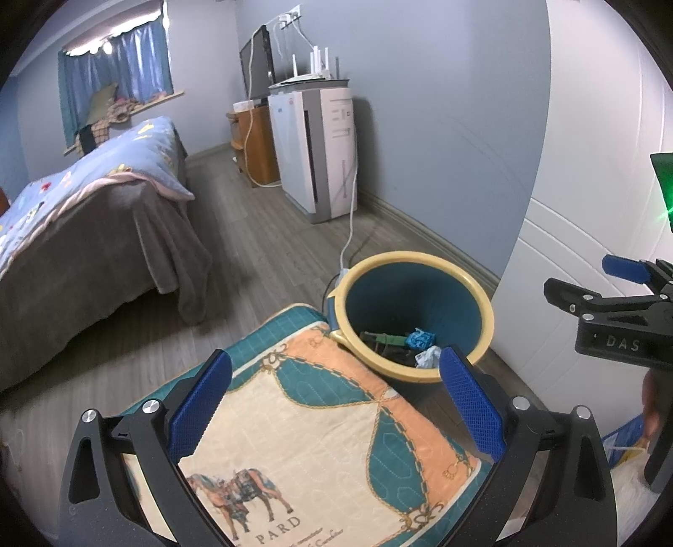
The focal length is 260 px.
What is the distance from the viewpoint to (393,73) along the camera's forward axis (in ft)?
2.174

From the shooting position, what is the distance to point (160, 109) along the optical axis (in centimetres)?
193.2

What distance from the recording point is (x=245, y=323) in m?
0.717

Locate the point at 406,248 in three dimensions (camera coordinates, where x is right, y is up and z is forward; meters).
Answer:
(0.257, 0.111, 0.932)

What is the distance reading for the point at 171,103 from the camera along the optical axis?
6.428 feet

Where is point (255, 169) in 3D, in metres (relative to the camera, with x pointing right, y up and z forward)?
(-0.505, 0.670, 1.445)

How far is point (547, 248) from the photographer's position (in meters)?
0.360

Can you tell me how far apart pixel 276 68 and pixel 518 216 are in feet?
4.371

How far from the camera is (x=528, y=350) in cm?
46.2

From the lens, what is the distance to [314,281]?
2.727 feet

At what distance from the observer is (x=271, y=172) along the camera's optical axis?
1.489m

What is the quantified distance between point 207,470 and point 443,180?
89.8 centimetres

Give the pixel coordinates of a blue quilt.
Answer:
(84, 189)

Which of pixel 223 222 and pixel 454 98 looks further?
pixel 223 222

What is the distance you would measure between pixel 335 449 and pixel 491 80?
0.801 meters

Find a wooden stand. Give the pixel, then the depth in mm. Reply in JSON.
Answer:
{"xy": [257, 143], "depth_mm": 1328}

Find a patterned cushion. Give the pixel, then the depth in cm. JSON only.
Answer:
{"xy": [303, 434], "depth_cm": 28.1}

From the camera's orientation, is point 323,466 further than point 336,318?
No

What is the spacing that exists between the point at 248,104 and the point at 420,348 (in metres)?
1.488

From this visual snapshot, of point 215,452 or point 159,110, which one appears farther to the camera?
point 159,110
